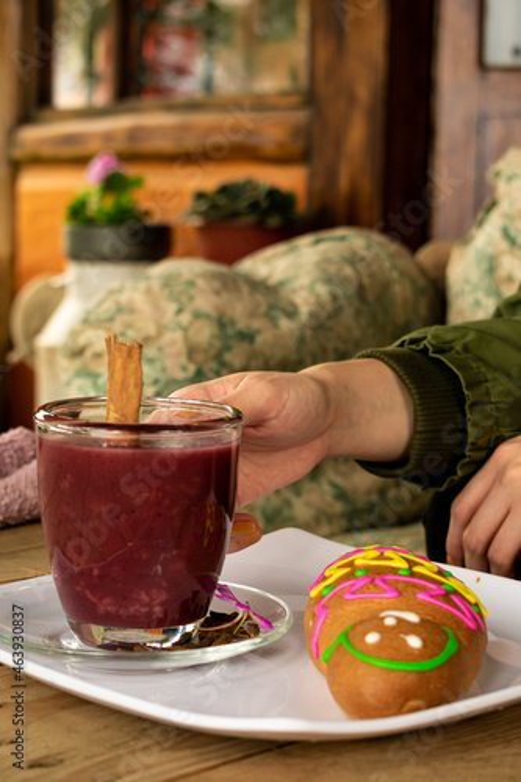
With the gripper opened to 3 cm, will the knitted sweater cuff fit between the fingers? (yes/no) no
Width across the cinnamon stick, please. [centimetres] roughly 1.3 cm
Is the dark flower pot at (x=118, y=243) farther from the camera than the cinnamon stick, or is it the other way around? the dark flower pot
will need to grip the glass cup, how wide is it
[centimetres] roughly 7.2 cm
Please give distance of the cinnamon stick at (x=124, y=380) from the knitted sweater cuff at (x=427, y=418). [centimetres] roughly 30.1 cm
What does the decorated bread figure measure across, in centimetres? roughly 6.4 cm
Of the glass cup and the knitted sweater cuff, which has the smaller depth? the glass cup
